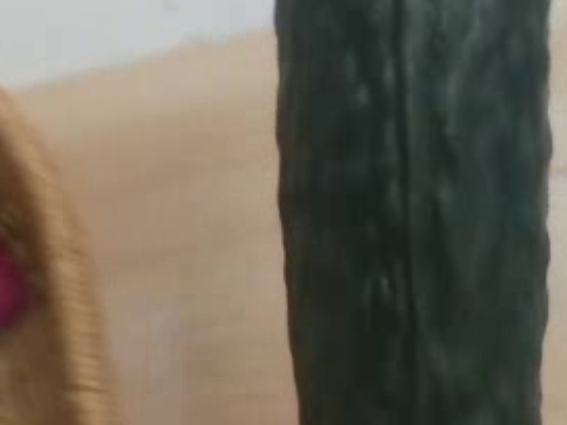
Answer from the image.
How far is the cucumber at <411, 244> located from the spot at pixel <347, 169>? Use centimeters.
The distance is about 1 cm.
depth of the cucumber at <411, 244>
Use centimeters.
Close to 14 cm.
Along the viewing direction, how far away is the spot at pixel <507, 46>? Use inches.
Around 6 in.
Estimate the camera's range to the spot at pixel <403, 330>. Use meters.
The depth is 0.14 m.
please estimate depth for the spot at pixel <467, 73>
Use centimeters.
Estimated at 14 cm.
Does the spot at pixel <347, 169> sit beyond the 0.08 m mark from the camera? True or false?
true
